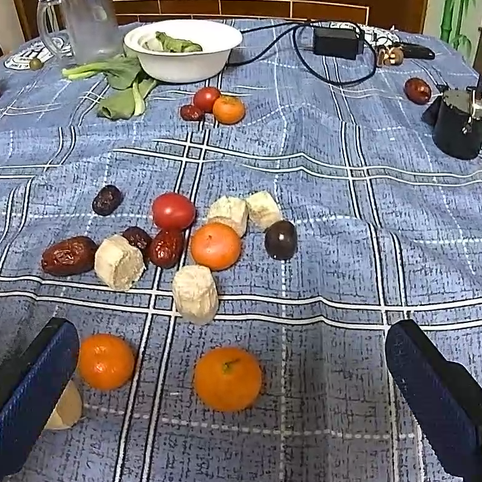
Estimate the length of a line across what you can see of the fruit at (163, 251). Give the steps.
Physical size ≈ 2.7 cm
Edge pixels: (158, 266), (173, 230)
Size in pixels = sqrt((173 - 158)^2 + (266 - 230)^2) = 39 px
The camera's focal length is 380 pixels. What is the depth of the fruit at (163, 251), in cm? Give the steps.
Depth = focal length * physical size / size in pixels = 380 * 2.7 / 39 = 26.3 cm
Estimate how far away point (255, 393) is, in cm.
17.9
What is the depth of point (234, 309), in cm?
23.6
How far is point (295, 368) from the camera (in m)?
0.204
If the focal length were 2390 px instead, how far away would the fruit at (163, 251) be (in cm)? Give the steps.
Depth = focal length * physical size / size in pixels = 2390 * 2.7 / 39 = 165.5 cm
